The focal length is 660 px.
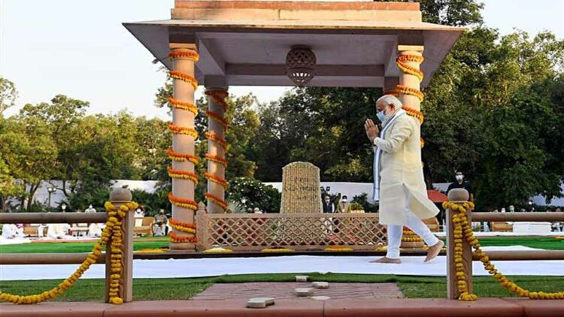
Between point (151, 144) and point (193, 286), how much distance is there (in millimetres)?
39173

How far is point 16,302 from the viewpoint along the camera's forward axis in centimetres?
507

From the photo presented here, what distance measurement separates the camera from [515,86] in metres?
35.1

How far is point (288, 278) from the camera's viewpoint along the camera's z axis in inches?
263

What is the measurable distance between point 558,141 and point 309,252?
2533 centimetres

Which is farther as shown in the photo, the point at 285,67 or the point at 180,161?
the point at 285,67

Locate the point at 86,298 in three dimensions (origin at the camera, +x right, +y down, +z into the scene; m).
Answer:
(-1.62, 1.16, 5.50)

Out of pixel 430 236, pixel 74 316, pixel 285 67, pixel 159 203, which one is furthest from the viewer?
pixel 159 203

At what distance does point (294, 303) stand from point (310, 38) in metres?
7.12

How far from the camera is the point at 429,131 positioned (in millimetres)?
27953

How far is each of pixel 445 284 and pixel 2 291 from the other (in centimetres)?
411

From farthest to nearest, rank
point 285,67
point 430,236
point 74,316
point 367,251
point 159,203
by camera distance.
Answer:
point 159,203
point 285,67
point 367,251
point 430,236
point 74,316

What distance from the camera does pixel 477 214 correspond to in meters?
5.45

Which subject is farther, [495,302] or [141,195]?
[141,195]

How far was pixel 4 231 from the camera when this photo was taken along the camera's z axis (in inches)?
885

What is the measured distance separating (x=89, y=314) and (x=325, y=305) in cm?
170

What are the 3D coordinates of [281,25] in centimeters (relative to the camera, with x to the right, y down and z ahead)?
(-1, -207, 1031)

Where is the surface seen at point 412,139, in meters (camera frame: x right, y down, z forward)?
(1.61, -0.24, 8.18)

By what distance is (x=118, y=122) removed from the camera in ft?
134

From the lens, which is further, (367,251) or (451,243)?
(367,251)

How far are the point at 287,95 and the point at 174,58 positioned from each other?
27606mm

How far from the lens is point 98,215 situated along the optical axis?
5344 mm

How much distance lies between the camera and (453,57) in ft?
94.8
